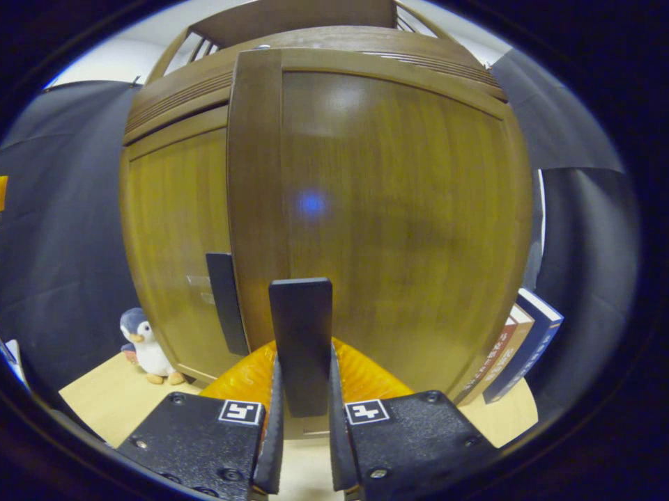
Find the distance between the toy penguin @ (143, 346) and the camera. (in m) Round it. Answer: 0.32
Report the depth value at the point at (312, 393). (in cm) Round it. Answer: 12
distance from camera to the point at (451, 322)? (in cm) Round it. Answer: 22
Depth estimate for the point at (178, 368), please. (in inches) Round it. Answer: 13
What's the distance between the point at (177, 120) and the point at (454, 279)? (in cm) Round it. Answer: 40
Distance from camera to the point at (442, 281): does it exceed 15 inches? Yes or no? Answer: no
